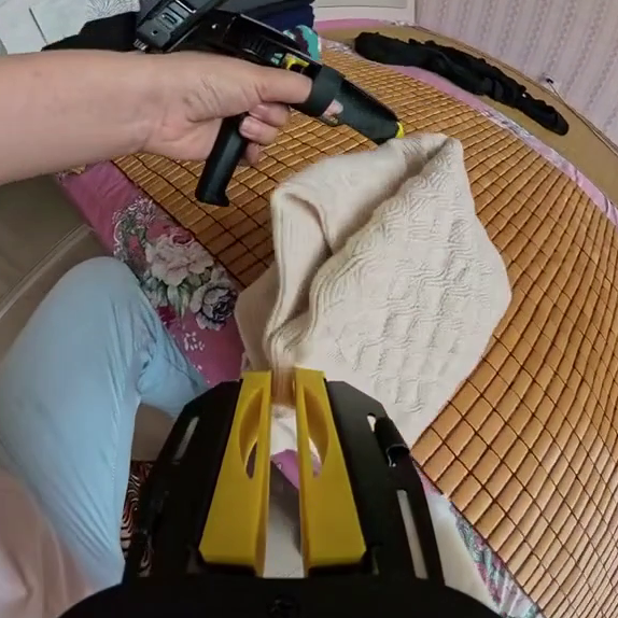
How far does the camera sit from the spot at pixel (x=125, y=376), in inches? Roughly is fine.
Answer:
approximately 12 in
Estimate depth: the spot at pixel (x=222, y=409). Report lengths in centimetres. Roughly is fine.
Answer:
approximately 9 cm
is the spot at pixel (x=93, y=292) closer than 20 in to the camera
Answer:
yes
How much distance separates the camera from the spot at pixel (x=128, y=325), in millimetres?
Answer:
approximately 333 mm
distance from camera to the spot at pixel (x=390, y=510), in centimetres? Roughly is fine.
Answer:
approximately 6 cm
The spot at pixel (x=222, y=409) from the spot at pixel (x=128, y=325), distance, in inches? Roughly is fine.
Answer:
approximately 12 in
